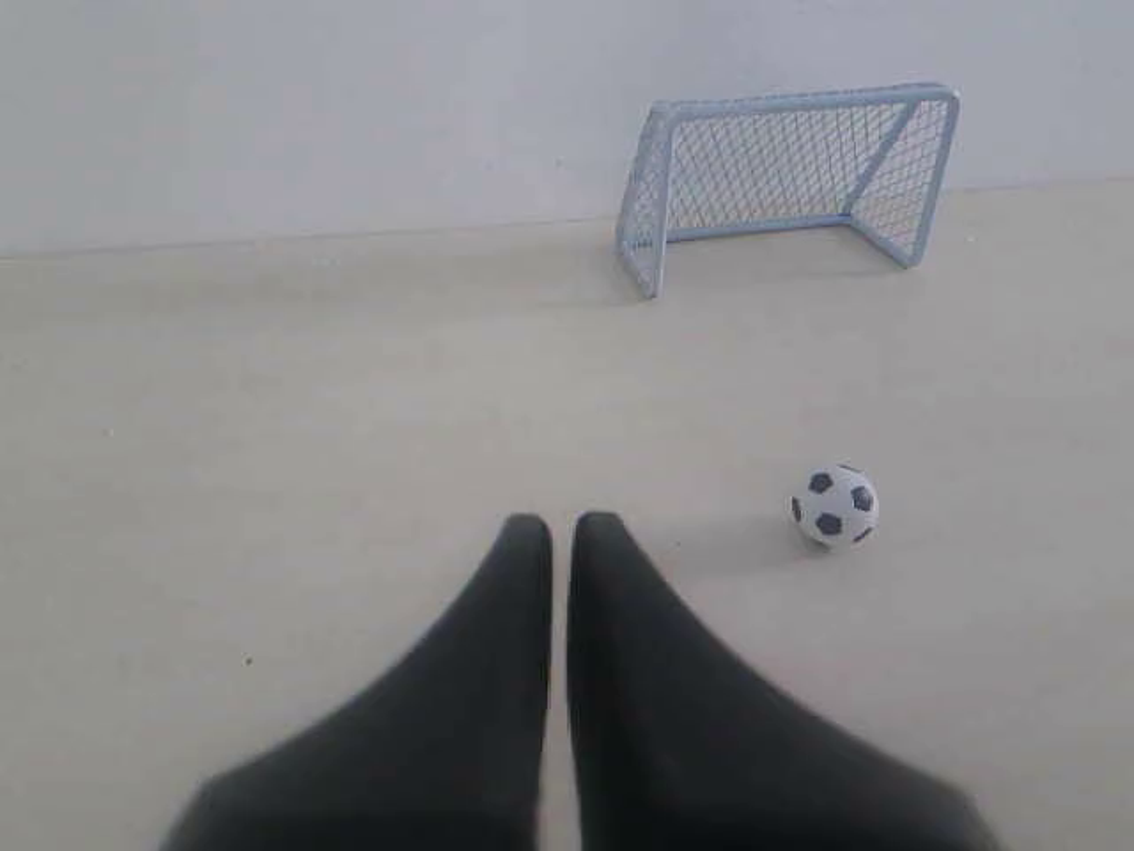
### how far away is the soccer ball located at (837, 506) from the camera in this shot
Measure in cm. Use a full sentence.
Looking through the camera, the soccer ball located at (837, 506) is about 36.4 cm away.

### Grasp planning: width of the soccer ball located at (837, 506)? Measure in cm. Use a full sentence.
The soccer ball located at (837, 506) is approximately 3.4 cm in width.

